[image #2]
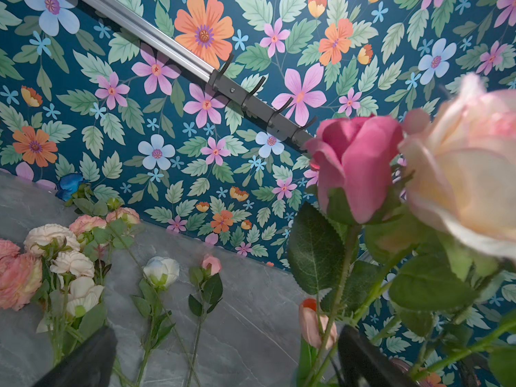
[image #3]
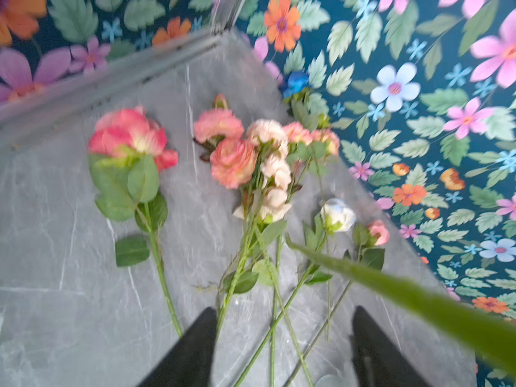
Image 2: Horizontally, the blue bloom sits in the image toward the left.
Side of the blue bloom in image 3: right.
